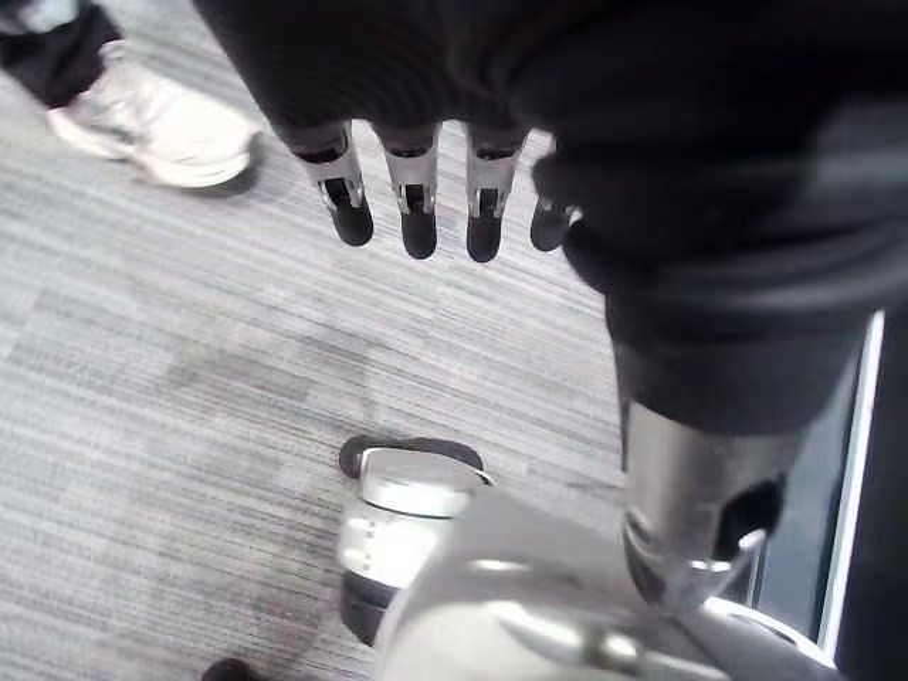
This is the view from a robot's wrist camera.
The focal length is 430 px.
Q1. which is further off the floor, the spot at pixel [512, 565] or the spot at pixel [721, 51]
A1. the spot at pixel [721, 51]

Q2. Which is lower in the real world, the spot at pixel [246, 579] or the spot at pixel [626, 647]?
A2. the spot at pixel [246, 579]

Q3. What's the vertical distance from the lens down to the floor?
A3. 0.612 m

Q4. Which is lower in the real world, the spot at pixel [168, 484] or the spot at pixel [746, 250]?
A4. the spot at pixel [168, 484]

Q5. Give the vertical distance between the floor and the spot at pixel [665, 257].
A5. 0.562 m

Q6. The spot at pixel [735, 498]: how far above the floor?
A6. 0.541 m

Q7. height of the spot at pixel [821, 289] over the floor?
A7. 0.569 m

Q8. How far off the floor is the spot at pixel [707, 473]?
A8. 0.542 m

